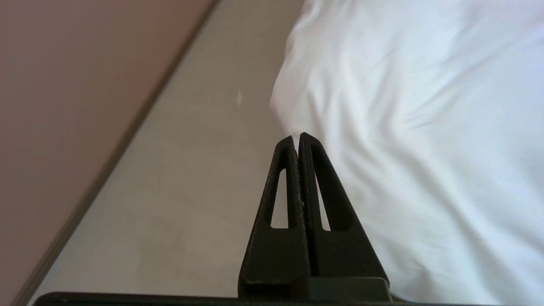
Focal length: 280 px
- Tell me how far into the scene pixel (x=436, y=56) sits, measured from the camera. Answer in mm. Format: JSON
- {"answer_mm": 343}
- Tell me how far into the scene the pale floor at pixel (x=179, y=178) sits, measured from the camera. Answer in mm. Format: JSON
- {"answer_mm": 973}
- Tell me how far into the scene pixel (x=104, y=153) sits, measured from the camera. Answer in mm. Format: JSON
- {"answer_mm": 995}
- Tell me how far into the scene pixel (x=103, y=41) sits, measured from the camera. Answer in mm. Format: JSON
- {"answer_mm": 854}
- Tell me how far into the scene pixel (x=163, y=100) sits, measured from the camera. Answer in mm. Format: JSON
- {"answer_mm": 1092}
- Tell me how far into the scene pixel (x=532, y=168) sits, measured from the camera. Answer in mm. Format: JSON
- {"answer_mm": 293}
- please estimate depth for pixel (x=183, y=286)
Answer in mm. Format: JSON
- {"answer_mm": 838}
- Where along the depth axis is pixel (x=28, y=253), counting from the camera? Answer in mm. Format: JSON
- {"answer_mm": 854}
